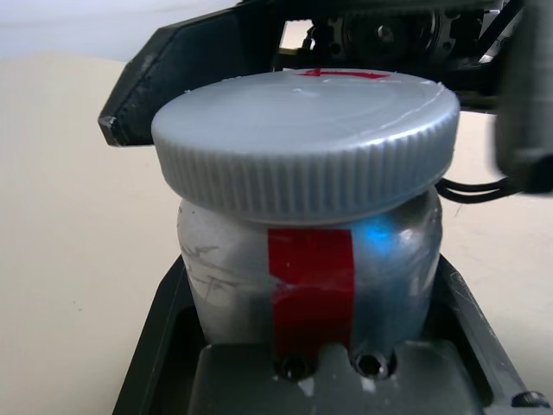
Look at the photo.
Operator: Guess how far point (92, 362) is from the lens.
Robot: Approximately 7.4 inches.
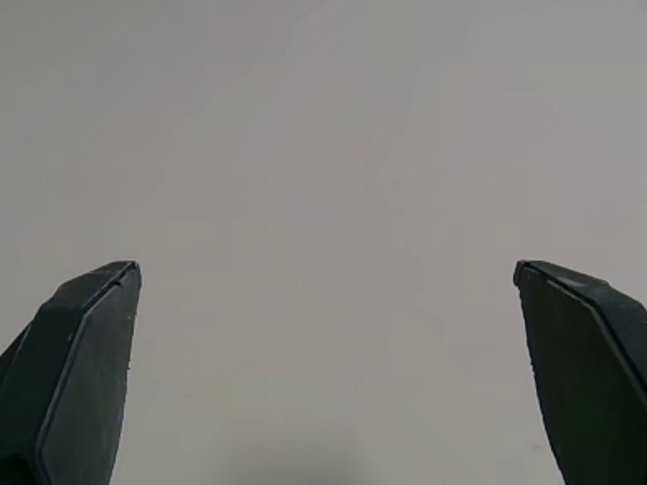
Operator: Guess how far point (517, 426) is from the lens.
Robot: Approximately 7.4 inches.
